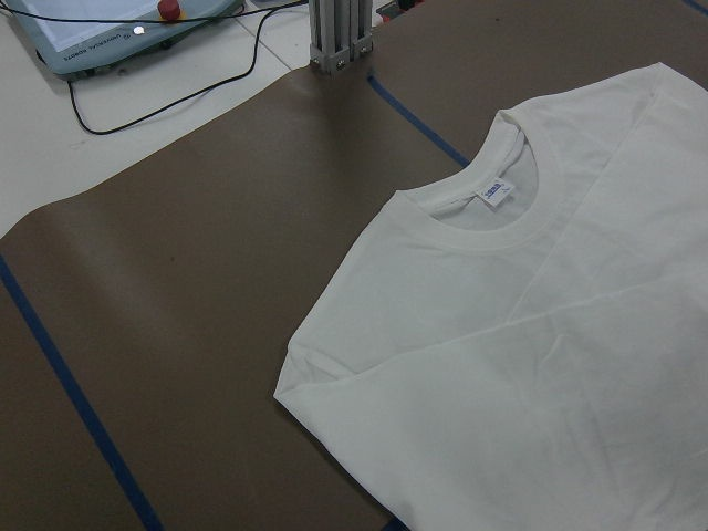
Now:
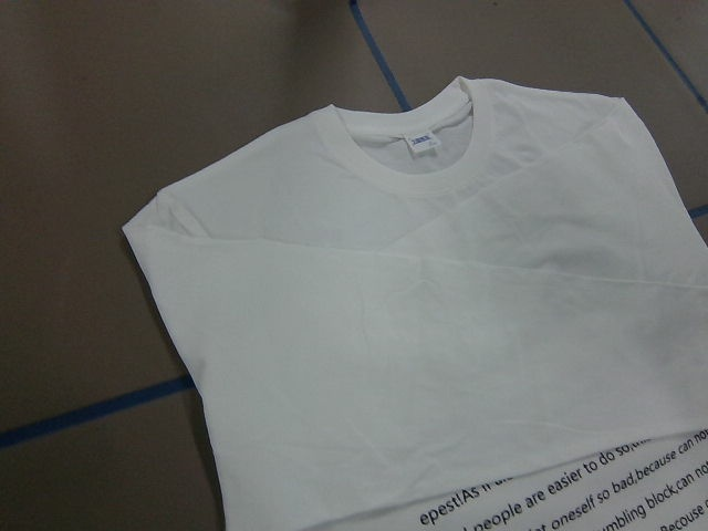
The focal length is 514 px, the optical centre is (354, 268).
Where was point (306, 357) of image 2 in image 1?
[492, 458]
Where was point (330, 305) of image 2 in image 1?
[488, 396]
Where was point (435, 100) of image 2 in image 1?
[487, 143]
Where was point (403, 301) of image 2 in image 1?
[553, 363]
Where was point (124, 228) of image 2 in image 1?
[276, 396]
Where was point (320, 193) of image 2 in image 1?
[427, 284]
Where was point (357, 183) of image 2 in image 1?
[456, 259]
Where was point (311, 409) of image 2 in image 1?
[520, 509]
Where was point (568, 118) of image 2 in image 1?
[617, 106]
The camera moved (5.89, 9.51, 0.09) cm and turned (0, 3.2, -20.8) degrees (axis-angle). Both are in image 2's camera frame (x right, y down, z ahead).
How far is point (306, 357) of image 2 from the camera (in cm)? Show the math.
In image 1: (492, 458)
Lens distortion: small
Corrected for the turn = (492, 458) rotated by (0, -3.2, 20.8) degrees = (387, 487)
Shift in y = 487 − 357 = 130 px
Pixels from centre = 487 − 268 = 219 px
Depth = (focal length × move down − pixels from centre × move ahead) / shift = (514 × 9.51 − 219 × 0.09) / 130 = (4888.14 − 19.71) / 130 = 4868.43 / 130 = 37.4 cm
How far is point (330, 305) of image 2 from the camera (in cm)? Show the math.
In image 1: (488, 396)
Lens distortion: small
Corrected for the turn = (488, 396) rotated by (0, -3.2, 20.8) degrees = (405, 428)
Shift in y = 428 − 305 = 123 px
Pixels from centre = 428 − 268 = 160 px
Depth = (focal length × move down − pixels from centre × move ahead) / shift = (514 × 9.51 − 160 × 0.09) / 123 = (4888.14 − 14.4) / 123 = 4873.74 / 123 = 39.6 cm
